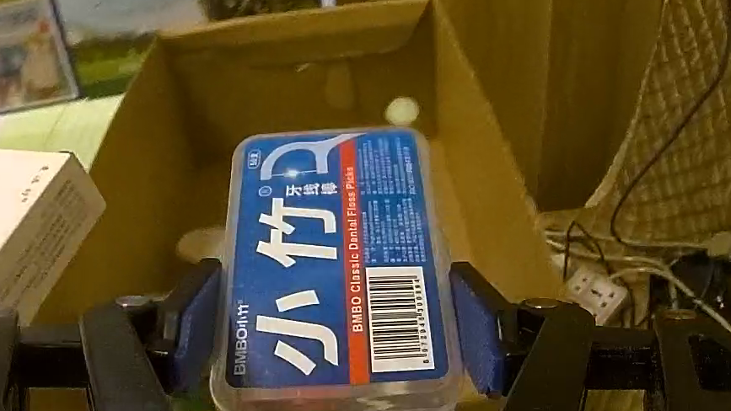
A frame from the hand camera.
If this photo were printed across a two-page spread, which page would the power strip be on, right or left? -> right
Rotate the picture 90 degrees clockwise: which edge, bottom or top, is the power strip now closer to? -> bottom
